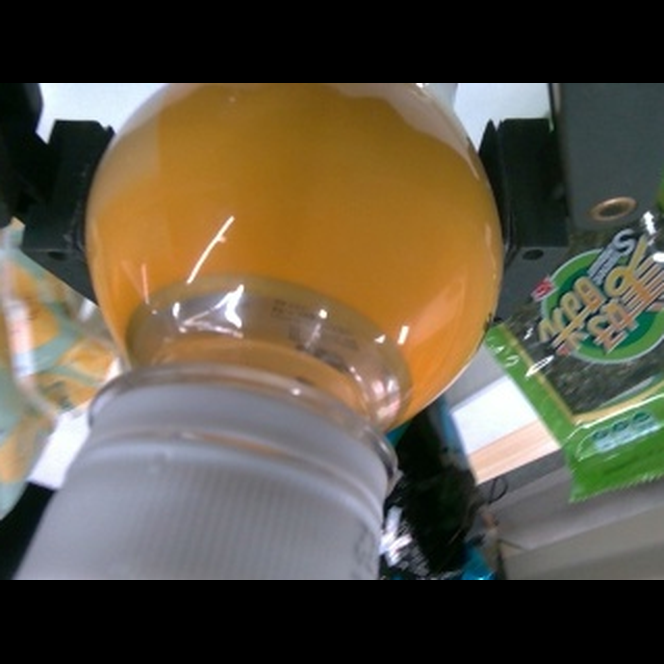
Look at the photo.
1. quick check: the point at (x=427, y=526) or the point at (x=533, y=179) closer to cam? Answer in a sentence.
When the point at (x=427, y=526) and the point at (x=533, y=179) are compared by distance to the camera, the closer is the point at (x=533, y=179).
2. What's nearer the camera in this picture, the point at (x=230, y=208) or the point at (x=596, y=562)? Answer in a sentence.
The point at (x=230, y=208) and the point at (x=596, y=562) differ in depth, and the closer of them is the point at (x=230, y=208).
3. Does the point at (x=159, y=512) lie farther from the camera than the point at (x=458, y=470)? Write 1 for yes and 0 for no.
0
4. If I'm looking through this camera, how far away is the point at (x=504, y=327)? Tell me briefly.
The depth of the point at (x=504, y=327) is 0.218 m.
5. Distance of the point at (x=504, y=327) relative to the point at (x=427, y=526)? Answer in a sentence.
The distance from the point at (x=427, y=526) to the point at (x=504, y=327) is 0.101 m.
